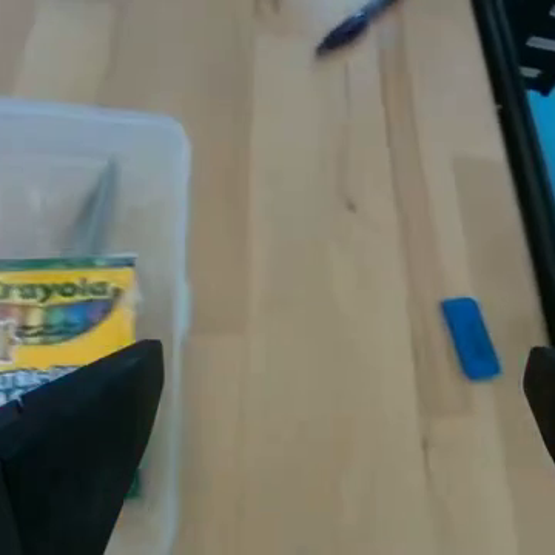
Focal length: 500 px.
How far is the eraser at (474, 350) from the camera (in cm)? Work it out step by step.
Actual size ≈ 5.0 cm
Edge pixels: (457, 298), (485, 380)
Apparent size = sqrt((485 - 457)^2 + (380 - 298)^2) = 87 px
Distance from the camera = focal length * actual size / apparent size = 500 * 5.0 / 87 = 28.7 cm
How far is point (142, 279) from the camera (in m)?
0.26
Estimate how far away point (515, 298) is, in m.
0.32
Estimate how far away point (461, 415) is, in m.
0.28
